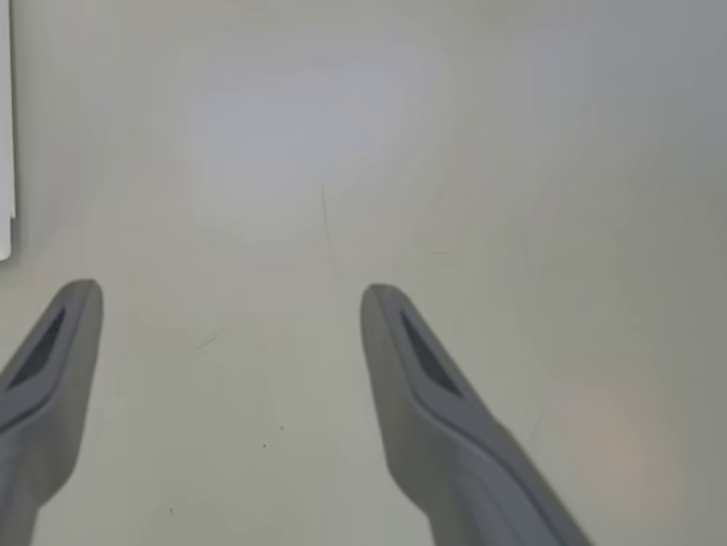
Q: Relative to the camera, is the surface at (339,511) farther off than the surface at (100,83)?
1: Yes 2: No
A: 2
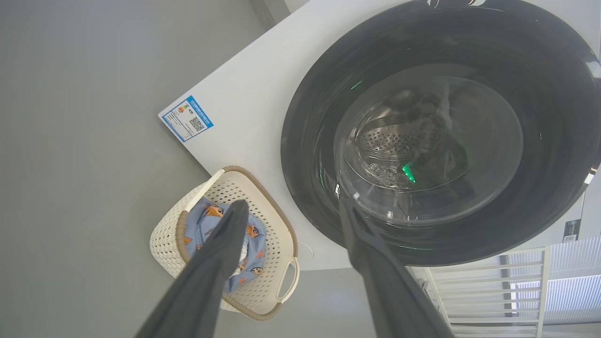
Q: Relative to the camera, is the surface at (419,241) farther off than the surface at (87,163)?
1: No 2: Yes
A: 2
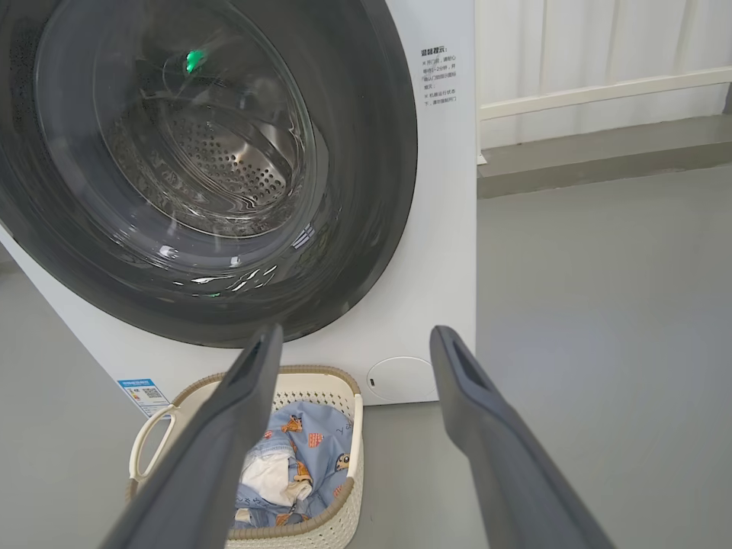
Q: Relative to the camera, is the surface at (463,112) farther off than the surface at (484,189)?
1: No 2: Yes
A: 1
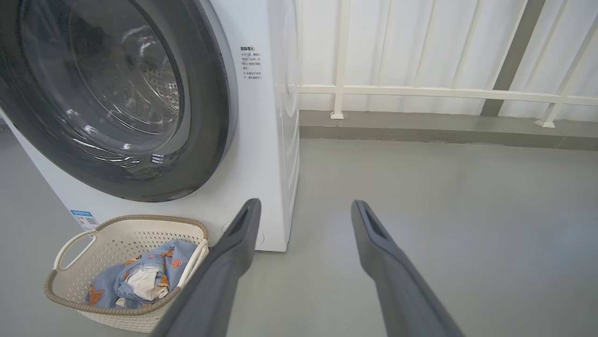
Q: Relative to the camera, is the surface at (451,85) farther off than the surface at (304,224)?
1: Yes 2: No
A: 1
